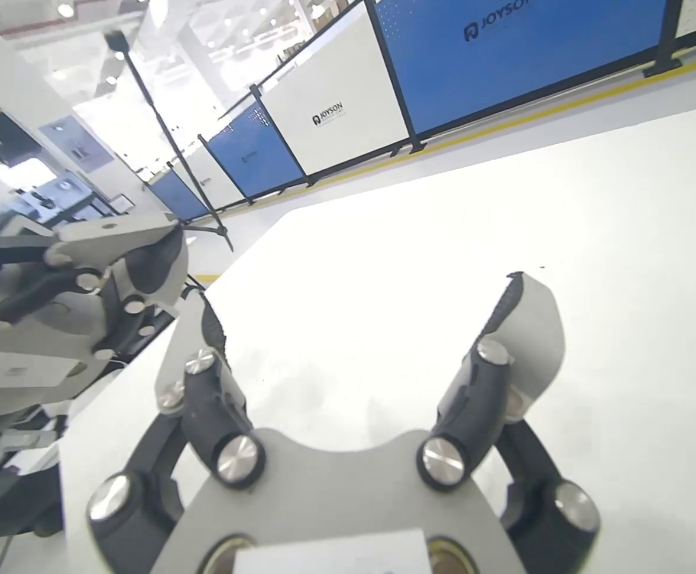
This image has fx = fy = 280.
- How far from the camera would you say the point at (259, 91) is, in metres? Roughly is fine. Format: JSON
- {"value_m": 2.5}
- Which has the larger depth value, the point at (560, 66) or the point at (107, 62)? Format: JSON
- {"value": "point at (107, 62)"}
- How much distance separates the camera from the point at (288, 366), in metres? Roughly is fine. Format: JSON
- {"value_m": 0.3}
